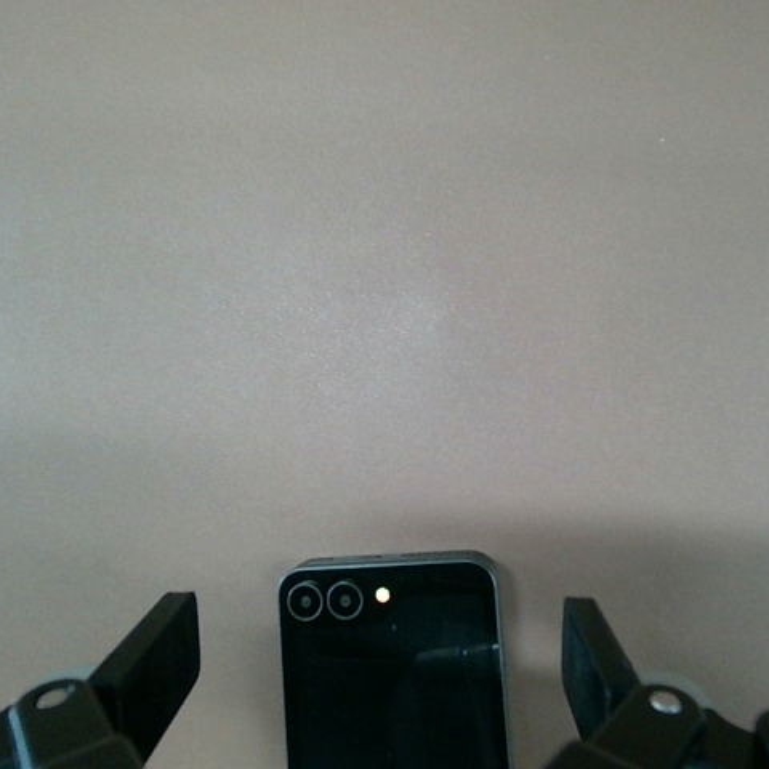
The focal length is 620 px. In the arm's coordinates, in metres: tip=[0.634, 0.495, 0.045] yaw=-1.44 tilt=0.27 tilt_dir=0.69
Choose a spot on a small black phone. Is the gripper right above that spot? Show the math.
Small black phone: pixel (393, 656)
Where the gripper would land: (408, 584)
Gap right in the picture: about -0.005 m
Gap up in the picture: about -0.024 m
Picture right, in the arm's axes = (cos(yaw), sin(yaw)) = (cos(-1.44), sin(-1.44)) = (0.130, -0.991)
Picture up, in the arm's axes = (-sin(yaw), cos(yaw)) = (0.991, 0.130)
Move = gap right * picture right + gap up * picture up = -0.005 * (0.130, -0.991) + (-0.024) * (0.991, 0.130) = (-0.024, 0.002) m
Target = tip + move = (0.634, 0.495) + (-0.024, 0.002) = (0.610, 0.497) m
Length of the move = sqrt((-0.024)^2 + 0.002^2) = 0.024 m
Lined up (within 0.02 m)? 0.024 >= 0.02, so no
